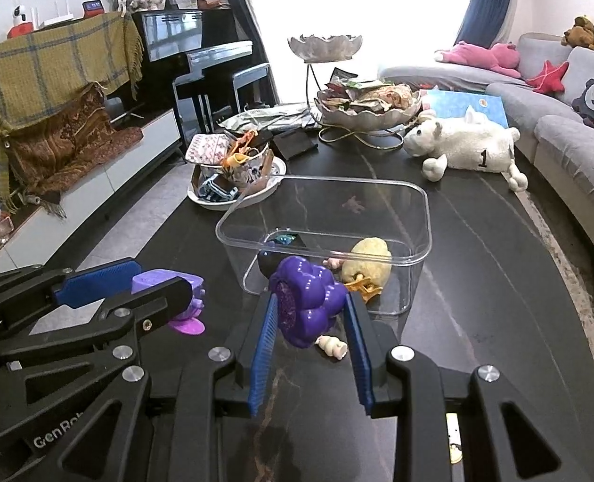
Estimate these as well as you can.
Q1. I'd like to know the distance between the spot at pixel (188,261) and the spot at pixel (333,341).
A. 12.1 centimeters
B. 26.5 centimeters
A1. B

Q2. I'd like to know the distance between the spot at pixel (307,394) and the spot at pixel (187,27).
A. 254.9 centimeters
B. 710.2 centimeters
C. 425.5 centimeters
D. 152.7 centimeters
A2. A

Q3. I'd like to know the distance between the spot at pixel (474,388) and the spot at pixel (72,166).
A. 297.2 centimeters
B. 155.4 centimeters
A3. B

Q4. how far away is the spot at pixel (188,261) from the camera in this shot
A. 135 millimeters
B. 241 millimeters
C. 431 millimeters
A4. C

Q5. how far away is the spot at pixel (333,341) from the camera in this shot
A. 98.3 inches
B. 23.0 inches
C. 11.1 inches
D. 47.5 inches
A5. C

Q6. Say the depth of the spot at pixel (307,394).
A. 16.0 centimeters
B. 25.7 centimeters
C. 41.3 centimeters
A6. B

